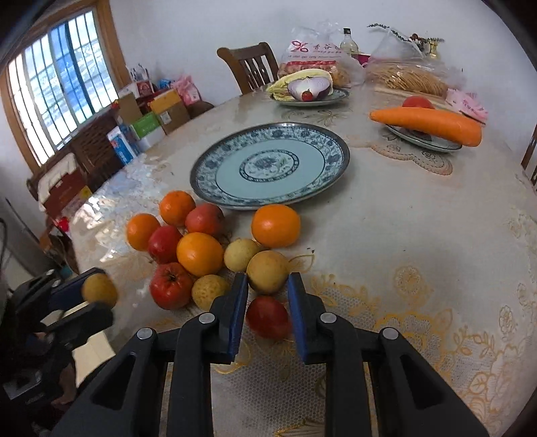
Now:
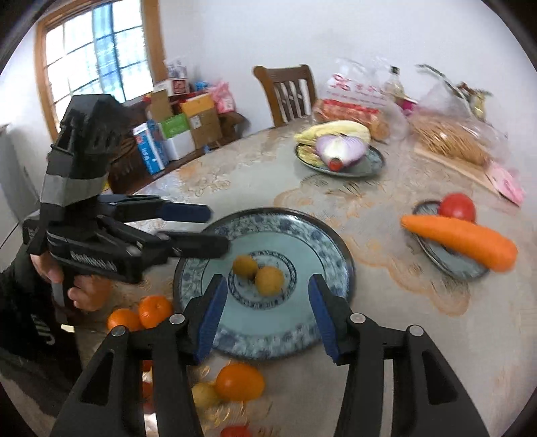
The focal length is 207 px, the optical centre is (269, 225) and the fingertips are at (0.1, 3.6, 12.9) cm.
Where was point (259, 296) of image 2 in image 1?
[271, 174]
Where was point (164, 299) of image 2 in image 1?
[184, 192]
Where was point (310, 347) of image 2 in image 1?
[326, 190]
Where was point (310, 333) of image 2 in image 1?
[324, 181]
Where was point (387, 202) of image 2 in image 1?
[357, 116]
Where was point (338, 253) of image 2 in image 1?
[327, 138]
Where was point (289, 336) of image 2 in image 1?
[307, 188]
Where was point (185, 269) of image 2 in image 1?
[198, 174]
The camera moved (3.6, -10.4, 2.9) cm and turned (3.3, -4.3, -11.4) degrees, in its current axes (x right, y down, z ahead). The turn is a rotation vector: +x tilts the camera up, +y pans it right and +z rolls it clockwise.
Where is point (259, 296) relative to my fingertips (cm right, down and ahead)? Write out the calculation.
Match in image 1: (271, 174)
Lens distortion: small
With the camera's turn undone = (271, 174) rotated by (-3.3, 4.3, 11.4) degrees = (295, 189)
Disparity in y = 189 - 296 = -107 px
Pixels from centre = 189 - 225 = -36 px
Depth = (focal length * move down - pixels from centre * move ahead) / disparity = (207 * (-10.4) - (-36) * 2.9) / (-107) = (-2152.8 - (-104.4)) / (-107) = -2048.4 / (-107) = 19.1 cm
Right of the camera ≈ -0.9 cm
Down from the camera ≈ 6.9 cm
From the fingertips = (right, down, depth) - fingertips = (-0.9, 6.9, 19.1) - (0.1, 3.6, 12.9) = (-1.0, 3.3, 6.2) cm
Would closing now pinch that exact spot? no
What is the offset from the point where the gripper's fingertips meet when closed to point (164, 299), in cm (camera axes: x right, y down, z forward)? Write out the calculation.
Match in image 1: (184, 192)
Lens distortion: too large to triangulate
Depth by eye ≈ 16.5 cm
Right of the camera ≈ -9.6 cm
Down from the camera ≈ 6.8 cm
From the fingertips = (right, down, depth) - fingertips = (-9.6, 6.8, 16.5) - (0.1, 3.6, 12.9) = (-9.7, 3.2, 3.6) cm
Would closing now pinch that exact spot? no
